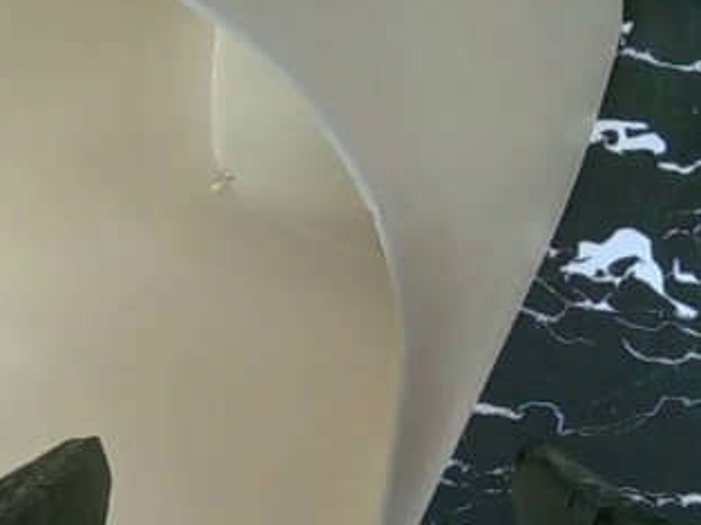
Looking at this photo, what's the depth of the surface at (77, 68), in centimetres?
Around 34.5 cm.
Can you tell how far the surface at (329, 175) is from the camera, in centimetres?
Its depth is about 42.0 cm.
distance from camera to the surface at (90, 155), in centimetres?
The camera is 36.2 cm from the surface at (90, 155).
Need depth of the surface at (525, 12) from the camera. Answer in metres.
Estimated at 0.210 m.
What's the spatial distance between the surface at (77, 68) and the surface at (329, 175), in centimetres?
I'd say 12.7 cm.
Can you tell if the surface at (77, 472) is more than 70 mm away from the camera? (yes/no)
yes
